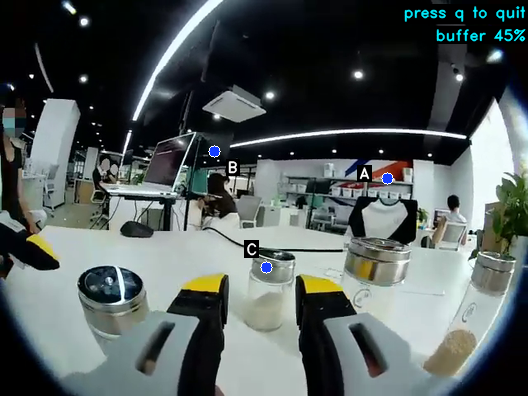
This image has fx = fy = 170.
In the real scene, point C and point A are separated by 5.0 metres, point to point.
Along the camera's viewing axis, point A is 3.8 metres out.
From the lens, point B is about 1.8 metres away.
